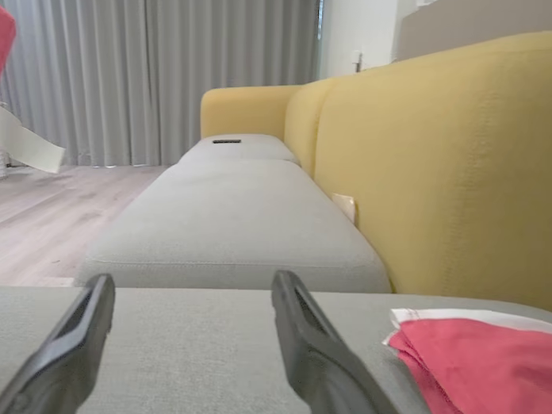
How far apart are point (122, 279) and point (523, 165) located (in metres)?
0.597

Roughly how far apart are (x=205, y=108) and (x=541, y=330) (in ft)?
9.280

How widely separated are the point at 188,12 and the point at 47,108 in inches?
64.77

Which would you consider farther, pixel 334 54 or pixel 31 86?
pixel 31 86

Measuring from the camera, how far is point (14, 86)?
3.569 meters

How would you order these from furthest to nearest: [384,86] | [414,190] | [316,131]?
[316,131], [384,86], [414,190]

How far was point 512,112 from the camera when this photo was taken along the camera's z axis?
1.878 ft

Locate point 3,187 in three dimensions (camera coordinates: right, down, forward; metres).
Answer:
(-2.113, -0.180, 2.721)

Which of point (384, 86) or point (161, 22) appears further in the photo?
point (161, 22)

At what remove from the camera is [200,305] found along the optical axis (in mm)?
421

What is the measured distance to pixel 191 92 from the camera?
3.753m

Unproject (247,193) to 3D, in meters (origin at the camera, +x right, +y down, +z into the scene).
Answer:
(-0.074, -0.033, 0.993)

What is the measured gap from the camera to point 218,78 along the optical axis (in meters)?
3.746

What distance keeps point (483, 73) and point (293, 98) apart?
6.825ft

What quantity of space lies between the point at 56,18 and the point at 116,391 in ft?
13.764

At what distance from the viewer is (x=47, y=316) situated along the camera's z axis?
1.188 feet

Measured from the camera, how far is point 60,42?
3.523m

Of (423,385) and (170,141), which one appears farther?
(170,141)

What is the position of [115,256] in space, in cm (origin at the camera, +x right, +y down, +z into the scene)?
(-28.1, 8.5, 64.7)

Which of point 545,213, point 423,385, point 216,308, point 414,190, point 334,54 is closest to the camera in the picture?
point 423,385

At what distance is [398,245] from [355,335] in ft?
1.276

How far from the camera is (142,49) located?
3.610m

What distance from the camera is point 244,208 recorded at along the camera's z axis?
0.863 meters
